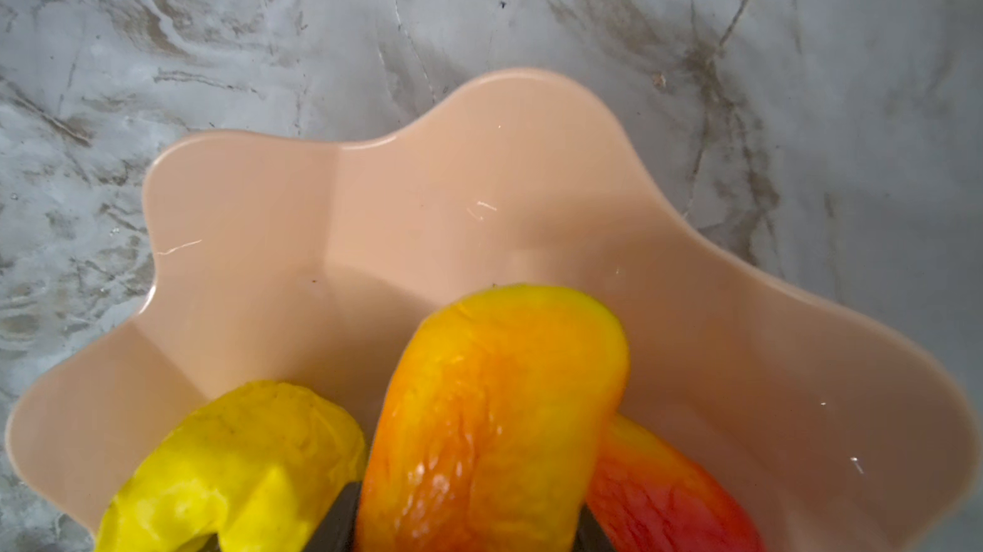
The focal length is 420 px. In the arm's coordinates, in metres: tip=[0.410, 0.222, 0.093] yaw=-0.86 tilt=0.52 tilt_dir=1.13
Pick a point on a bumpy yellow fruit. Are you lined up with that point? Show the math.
Bumpy yellow fruit: pixel (229, 487)
Where the gripper would land: (451, 499)
Error right in the image ≈ -0.054 m
Error up in the image ≈ -0.001 m
Image right, in the arm's axes = (cos(yaw), sin(yaw)) = (cos(-0.86), sin(-0.86)) = (0.652, -0.758)
Image up, in the arm's axes = (-sin(yaw), cos(yaw)) = (0.758, 0.652)
Move = error right × image right + error up × image up = -0.054 × (0.652, -0.758) + (-0.001) × (0.758, 0.652) = (-0.036, 0.040) m
Goal = tip + move = (0.410, 0.222) + (-0.036, 0.040) = (0.374, 0.262) m
Distance to move = √((-0.036)² + 0.040²) = 0.054 m
Lined up (within 0.02 m)? 0.054 ≥ 0.02, so no
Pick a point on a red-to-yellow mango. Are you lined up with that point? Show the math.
Red-to-yellow mango: pixel (489, 422)
Where the gripper would land: (451, 499)
Error right in the image ≈ 0.012 m
Error up in the image ≈ 0.024 m
Image right, in the arm's axes = (cos(yaw), sin(yaw)) = (cos(-0.86), sin(-0.86)) = (0.652, -0.758)
Image up, in the arm's axes = (-sin(yaw), cos(yaw)) = (0.758, 0.652)
Move = error right × image right + error up × image up = 0.012 × (0.652, -0.758) + 0.024 × (0.758, 0.652) = (0.026, 0.007) m
Goal = tip + move = (0.410, 0.222) + (0.026, 0.007) = (0.436, 0.229) m
Distance to move = √(0.026² + 0.007²) = 0.027 m
Lined up (within 0.02 m)? 0.027 ≥ 0.02, so no
